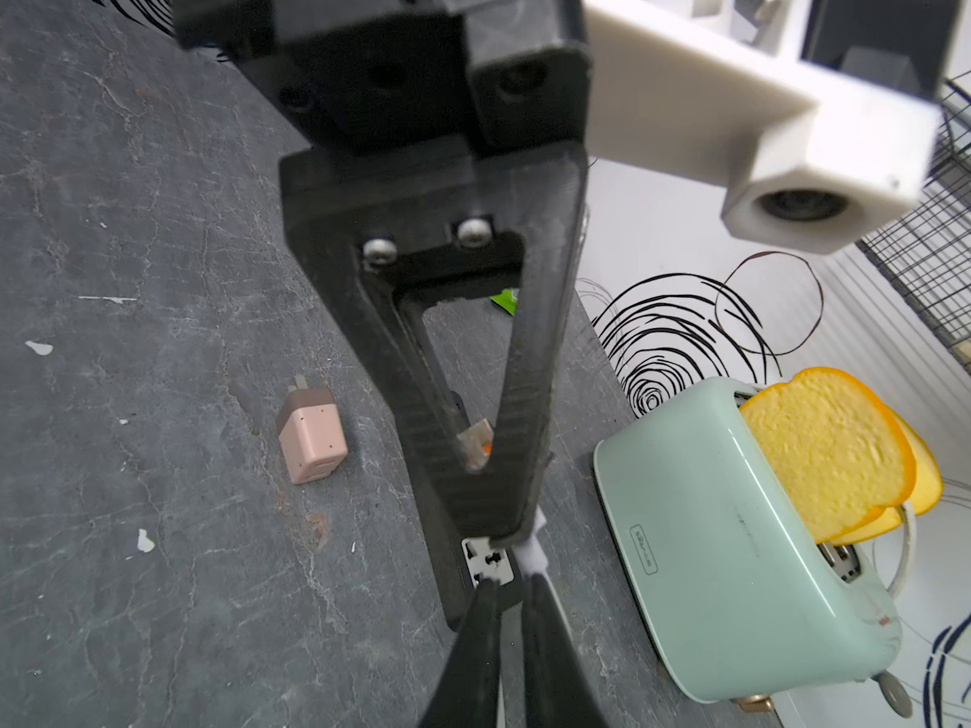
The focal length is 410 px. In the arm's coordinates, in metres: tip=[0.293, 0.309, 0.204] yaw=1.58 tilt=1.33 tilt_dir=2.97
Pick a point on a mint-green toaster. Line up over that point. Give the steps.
Mint-green toaster: at (768, 613)
Going straight down, the gripper lands at: (291, 710)
Offset right in the image ≈ 0.278 m
Offset up in the image ≈ 0.062 m
Image right, in the arm's axes = (cos(yaw), sin(yaw)) = (cos(1.58), sin(1.58)) = (-0.009, 1.000)
Image up, in the arm's axes = (-sin(yaw), cos(yaw)) = (-1.000, -0.009)
Move = offset right × image right + offset up × image up = 0.278 × (-0.009, 1.000) + 0.062 × (-1.000, -0.009) = (-0.065, 0.277) m
Goal = tip + move = (0.293, 0.309) + (-0.065, 0.277) = (0.228, 0.586) m
Distance to move = √((-0.065)² + 0.277²) = 0.285 m
Lined up before moving (within 0.02 m)? 0.285 ≥ 0.02, so no
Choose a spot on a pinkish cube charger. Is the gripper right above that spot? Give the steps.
Pinkish cube charger: at (314, 448)
Going straight down, the gripper lands at: (291, 710)
Offset right in the image ≈ -0.039 m, after correcting for the viewing angle (in raw pixels, the point is right of the landing spot)
Offset up in the image ≈ 0.106 m
Image right, in the arm's axes = (cos(yaw), sin(yaw)) = (cos(1.58), sin(1.58)) = (-0.009, 1.000)
Image up, in the arm's axes = (-sin(yaw), cos(yaw)) = (-1.000, -0.009)
Move = offset right × image right + offset up × image up = -0.039 × (-0.009, 1.000) + 0.106 × (-1.000, -0.009) = (-0.106, -0.040) m
Goal = tip + move = (0.293, 0.309) + (-0.106, -0.040) = (0.187, 0.269) m
Distance to move = √((-0.106)² + (-0.040)²) = 0.113 m
Lined up (within 0.02 m)? 0.113 ≥ 0.02, so no
